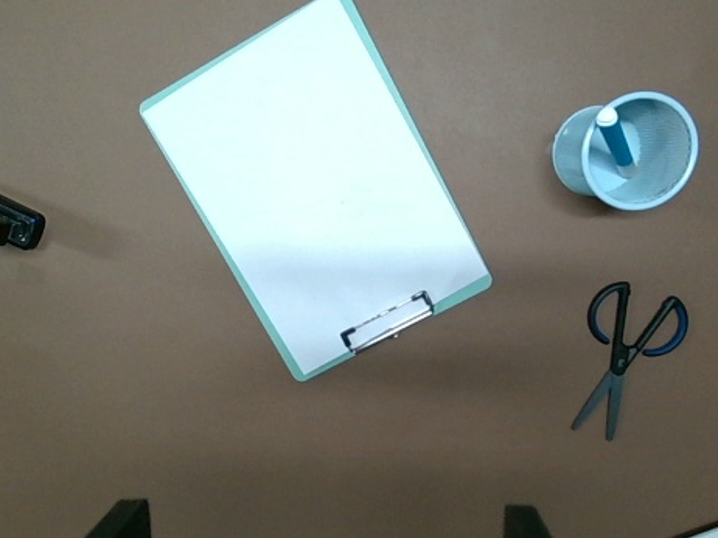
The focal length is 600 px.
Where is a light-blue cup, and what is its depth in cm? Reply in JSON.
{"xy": [653, 126], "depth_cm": 50.8}
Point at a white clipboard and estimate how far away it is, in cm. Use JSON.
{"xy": [291, 142], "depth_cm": 56.4}
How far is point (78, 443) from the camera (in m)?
0.640
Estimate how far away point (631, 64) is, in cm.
54.1
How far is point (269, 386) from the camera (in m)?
0.617
